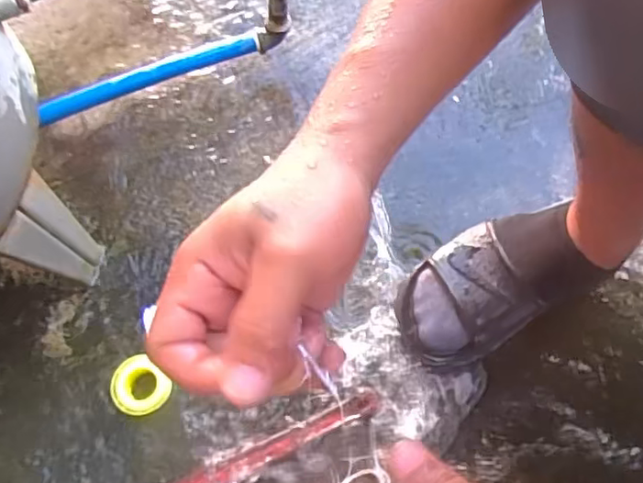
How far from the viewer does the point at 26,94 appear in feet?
1.573

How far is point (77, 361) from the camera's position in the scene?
57.7cm

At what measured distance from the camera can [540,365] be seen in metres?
0.570

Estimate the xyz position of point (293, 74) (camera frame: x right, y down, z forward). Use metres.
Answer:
(-0.033, -0.195, 0.698)

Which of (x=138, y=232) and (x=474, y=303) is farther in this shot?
(x=138, y=232)

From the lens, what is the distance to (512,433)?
21.49 inches

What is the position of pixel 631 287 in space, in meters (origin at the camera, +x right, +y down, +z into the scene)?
(0.316, 0.047, 0.599)

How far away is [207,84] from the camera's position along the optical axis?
0.693m

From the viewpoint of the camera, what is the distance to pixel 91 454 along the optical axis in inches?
21.62

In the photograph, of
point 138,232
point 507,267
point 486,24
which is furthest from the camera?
point 138,232

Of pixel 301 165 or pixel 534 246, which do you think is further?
pixel 534 246

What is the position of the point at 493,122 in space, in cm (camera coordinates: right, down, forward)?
(19.4, -13.4, 66.5)

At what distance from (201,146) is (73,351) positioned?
0.825ft

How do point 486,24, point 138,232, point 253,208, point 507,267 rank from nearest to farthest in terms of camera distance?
point 253,208
point 486,24
point 507,267
point 138,232

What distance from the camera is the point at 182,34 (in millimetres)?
730

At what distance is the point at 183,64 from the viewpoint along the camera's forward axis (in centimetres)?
63.8

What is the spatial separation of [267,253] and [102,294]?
42.2cm

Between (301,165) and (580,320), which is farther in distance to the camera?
(580,320)

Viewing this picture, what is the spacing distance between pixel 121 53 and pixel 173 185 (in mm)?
197

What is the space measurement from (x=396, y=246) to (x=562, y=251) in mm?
163

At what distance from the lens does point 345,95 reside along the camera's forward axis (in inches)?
11.03

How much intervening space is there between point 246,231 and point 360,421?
0.339 m

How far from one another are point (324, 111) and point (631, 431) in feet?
1.486
